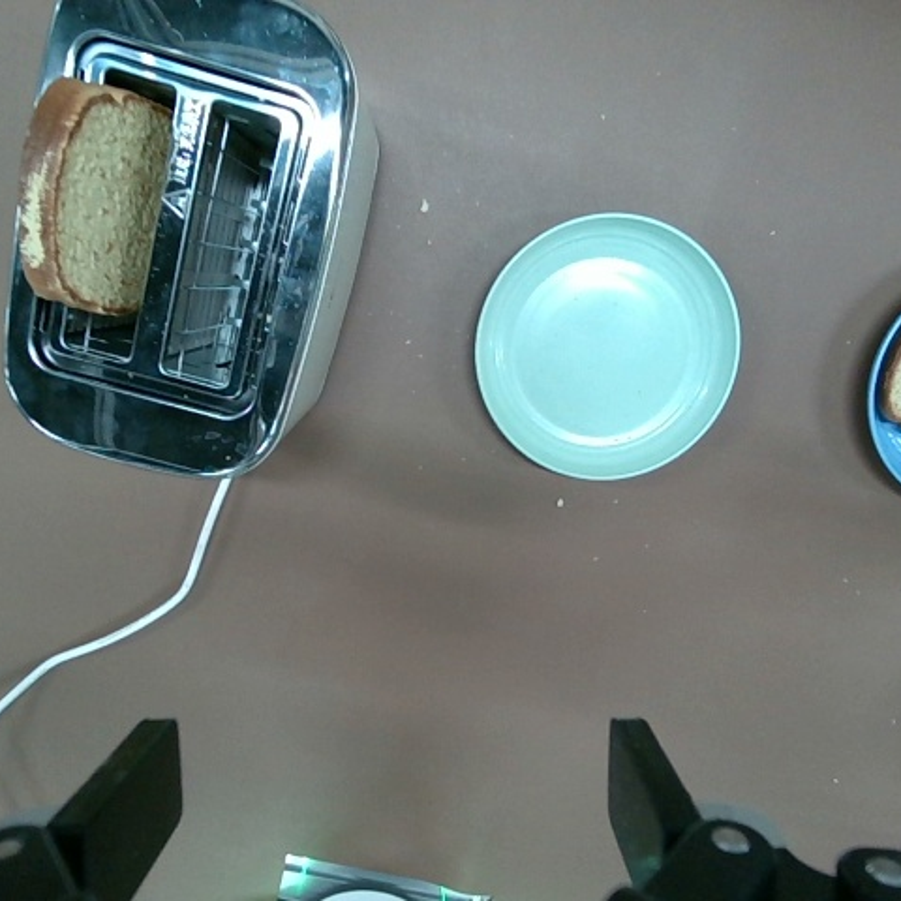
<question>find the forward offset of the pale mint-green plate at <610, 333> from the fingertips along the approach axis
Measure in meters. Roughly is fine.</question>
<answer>0.41</answer>
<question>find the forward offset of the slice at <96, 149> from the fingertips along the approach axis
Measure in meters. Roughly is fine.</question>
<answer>0.18</answer>
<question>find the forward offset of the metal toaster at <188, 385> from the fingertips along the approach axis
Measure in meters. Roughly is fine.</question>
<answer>0.23</answer>
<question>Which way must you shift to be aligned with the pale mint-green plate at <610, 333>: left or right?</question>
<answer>right</answer>
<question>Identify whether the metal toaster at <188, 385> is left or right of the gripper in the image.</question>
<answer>left</answer>
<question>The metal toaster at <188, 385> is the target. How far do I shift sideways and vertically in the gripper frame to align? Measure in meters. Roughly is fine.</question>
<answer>0.13 to the left; 0.08 up</answer>
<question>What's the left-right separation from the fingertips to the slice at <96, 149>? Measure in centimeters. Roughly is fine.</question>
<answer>15 to the left</answer>
